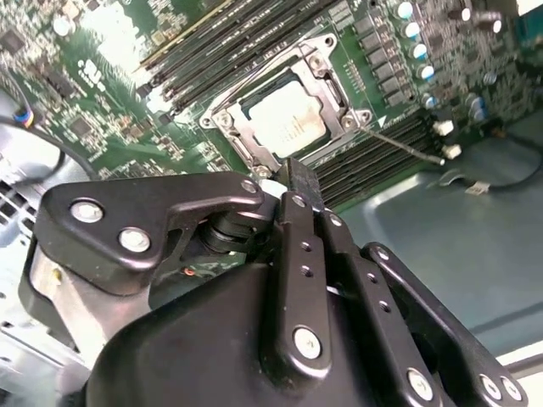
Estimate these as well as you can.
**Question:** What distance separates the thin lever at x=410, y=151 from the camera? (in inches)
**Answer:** 10 in.

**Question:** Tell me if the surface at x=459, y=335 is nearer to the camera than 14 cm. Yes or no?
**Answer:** yes

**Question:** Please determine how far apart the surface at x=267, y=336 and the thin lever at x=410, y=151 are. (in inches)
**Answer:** ~9 in

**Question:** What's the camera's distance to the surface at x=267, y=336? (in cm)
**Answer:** Estimated at 6 cm.

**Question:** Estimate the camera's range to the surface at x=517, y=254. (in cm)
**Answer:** I'd say 17 cm.

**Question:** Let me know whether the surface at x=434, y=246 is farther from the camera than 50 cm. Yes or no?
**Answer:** no

